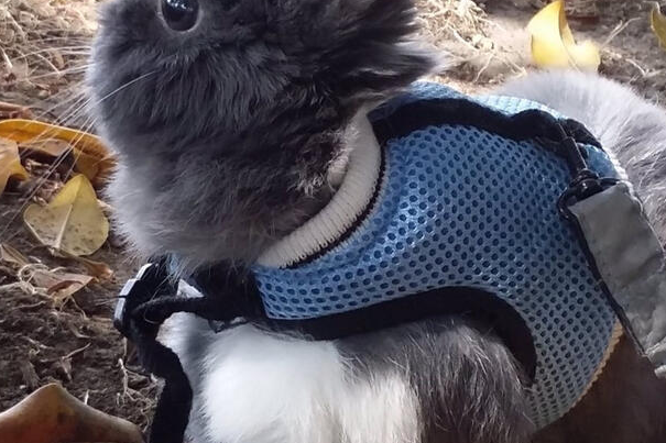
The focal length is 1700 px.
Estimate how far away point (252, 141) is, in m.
0.532
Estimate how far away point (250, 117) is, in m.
0.530
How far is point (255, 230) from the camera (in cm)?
53.5
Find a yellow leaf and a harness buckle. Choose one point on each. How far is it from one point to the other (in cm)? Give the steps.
Yellow leaf: at (45, 132), depth: about 72.1 cm
Harness buckle: at (139, 292), depth: about 58.7 cm
Offset in the image plane: about 7.4 cm
Depth offset = 72.1 - 58.7 = 13.4 cm
Total distance = sqrt(offset in the image plane^2 + depth offset^2) = sqrt(7.4^2 + 13.4^2) = 15.3 cm
